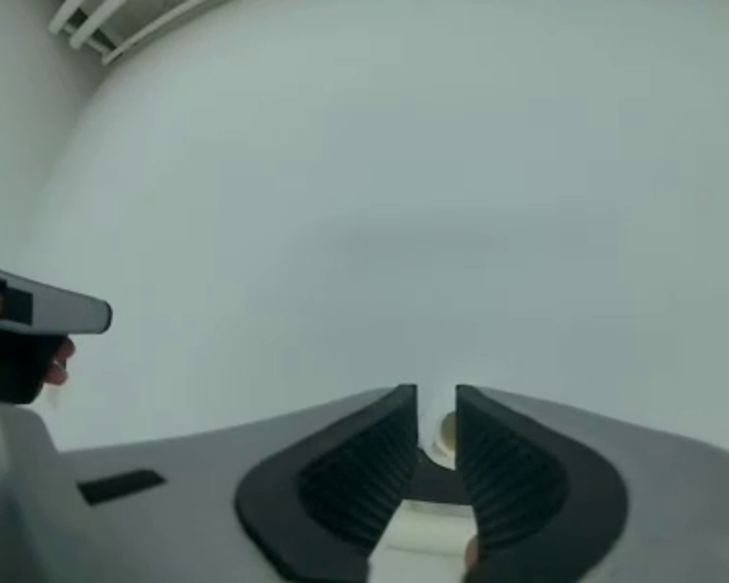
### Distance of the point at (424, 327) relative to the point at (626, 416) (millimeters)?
296 millimeters

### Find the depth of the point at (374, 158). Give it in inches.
18.8 inches

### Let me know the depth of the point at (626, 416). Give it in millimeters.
272 millimeters

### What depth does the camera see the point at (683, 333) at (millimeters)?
256 millimeters

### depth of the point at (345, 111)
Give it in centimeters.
52.8 centimeters

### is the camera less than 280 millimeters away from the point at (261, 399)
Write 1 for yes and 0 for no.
0

